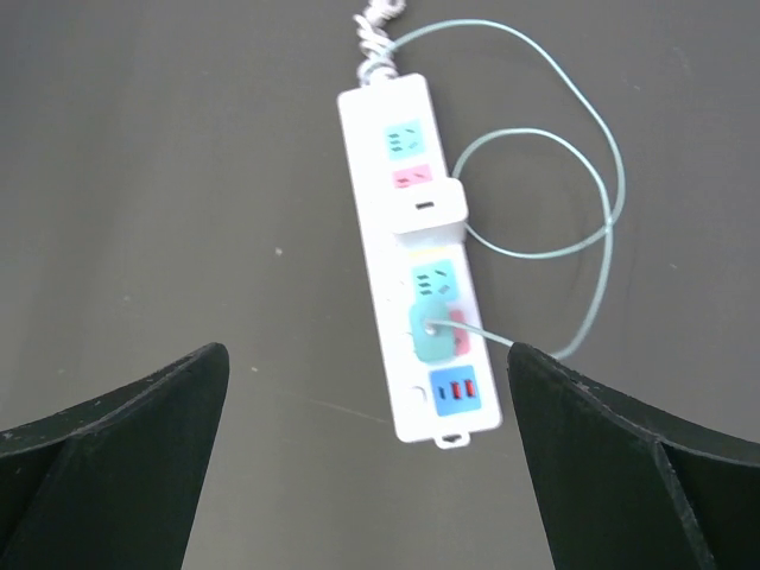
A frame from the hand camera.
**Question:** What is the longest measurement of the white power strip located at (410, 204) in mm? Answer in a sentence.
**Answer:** I'd say 316 mm.

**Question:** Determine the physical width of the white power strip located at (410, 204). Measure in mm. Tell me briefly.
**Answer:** Something like 79 mm.

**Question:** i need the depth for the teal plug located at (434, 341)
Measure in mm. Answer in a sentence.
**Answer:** That's 311 mm.

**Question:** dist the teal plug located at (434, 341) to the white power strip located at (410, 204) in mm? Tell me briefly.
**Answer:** Straight line: 95 mm.

